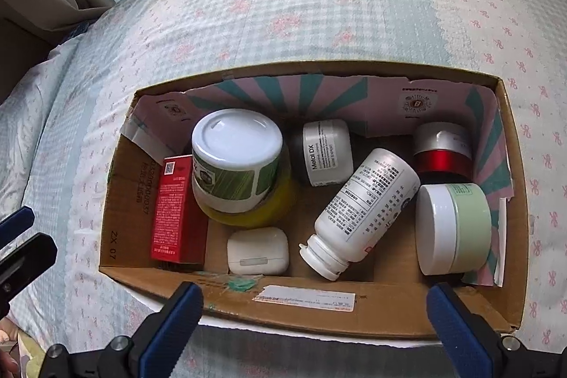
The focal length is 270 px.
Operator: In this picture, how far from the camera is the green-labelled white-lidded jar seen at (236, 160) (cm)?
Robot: The camera is 17.3 cm from the green-labelled white-lidded jar seen at (236, 160).
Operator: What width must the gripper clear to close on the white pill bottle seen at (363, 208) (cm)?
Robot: My estimate is 4.6 cm.
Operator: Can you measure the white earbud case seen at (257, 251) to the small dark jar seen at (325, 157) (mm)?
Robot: Around 99 mm.
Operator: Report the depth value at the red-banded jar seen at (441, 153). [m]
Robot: That's 0.185 m.
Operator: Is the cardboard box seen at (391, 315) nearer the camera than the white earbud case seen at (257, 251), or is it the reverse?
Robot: the cardboard box
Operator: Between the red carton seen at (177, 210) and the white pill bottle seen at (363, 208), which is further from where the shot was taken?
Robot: Probably the red carton.
